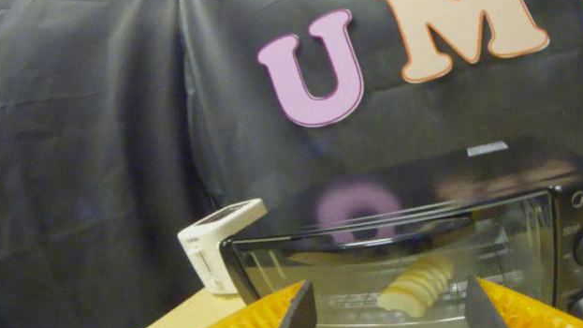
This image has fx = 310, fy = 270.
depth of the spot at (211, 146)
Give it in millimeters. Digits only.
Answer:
972
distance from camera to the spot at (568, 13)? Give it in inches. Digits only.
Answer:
15.1
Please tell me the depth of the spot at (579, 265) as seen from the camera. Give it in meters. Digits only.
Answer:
0.128
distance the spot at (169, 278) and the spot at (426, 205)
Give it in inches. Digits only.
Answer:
33.9
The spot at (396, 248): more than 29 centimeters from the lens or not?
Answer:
no
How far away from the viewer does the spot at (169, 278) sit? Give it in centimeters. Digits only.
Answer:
81.7
